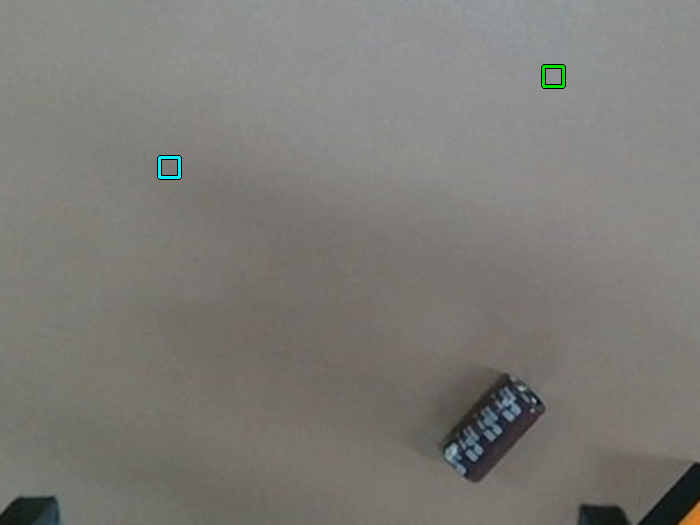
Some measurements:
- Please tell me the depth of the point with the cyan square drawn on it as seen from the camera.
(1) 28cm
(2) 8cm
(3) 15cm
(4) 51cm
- 4
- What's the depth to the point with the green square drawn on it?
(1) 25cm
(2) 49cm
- 2
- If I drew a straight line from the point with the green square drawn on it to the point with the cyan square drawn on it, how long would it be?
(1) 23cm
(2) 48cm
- 1
